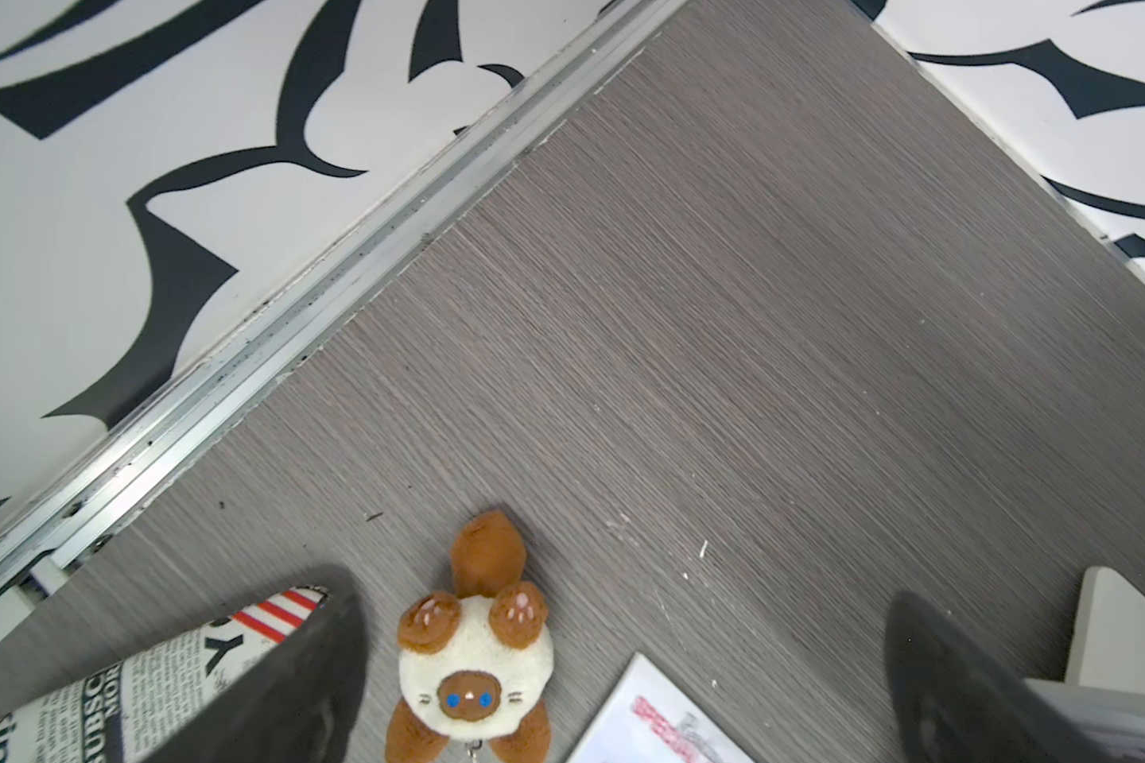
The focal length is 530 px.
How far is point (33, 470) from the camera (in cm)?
29.0
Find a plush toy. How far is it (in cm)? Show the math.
Position in the image: (475, 645)
Endpoints: (397, 638), (551, 646)
Size in the image = √((551 − 397)² + (646 − 638)²) = 154 px
True size ≈ 7.4 cm
Depth = focal length × true size / size in the image = 530 × 7.4 / 154 = 25.5 cm
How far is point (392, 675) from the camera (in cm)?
27.9
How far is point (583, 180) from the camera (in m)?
0.368
